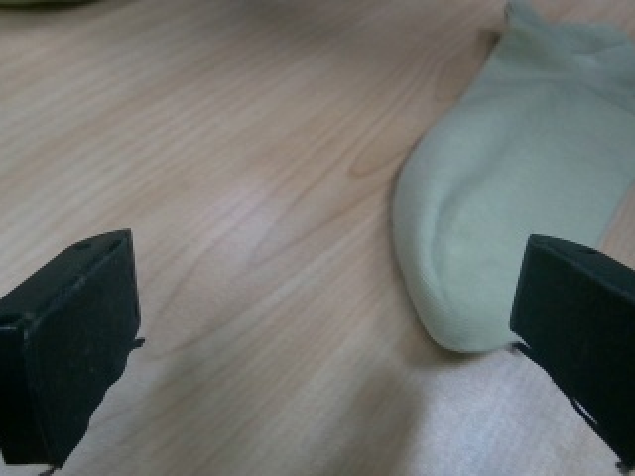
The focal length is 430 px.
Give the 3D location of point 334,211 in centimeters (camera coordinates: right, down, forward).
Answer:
(0.5, -0.9, 14.5)

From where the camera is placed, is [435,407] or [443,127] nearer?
[435,407]

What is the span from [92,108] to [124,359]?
0.11 m

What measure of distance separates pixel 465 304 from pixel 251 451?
0.237 feet

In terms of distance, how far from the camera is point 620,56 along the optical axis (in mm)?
213

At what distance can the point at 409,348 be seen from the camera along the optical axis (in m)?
0.12

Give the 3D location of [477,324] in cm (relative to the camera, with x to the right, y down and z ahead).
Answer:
(4.5, 2.5, 12.7)

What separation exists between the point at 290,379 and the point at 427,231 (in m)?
0.06

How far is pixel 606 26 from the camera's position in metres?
0.22

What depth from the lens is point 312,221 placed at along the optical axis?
0.14 metres

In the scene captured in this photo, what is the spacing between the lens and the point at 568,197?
0.542ft

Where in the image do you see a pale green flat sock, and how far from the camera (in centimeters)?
(522, 189), 16.3 centimeters

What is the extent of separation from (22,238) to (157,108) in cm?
6.6

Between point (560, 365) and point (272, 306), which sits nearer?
point (560, 365)

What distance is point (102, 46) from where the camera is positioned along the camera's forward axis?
16.7 cm

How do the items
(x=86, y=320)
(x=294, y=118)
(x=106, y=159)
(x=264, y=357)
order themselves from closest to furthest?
1. (x=86, y=320)
2. (x=264, y=357)
3. (x=106, y=159)
4. (x=294, y=118)

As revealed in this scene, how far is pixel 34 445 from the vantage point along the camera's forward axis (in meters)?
0.06

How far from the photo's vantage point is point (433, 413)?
116 millimetres
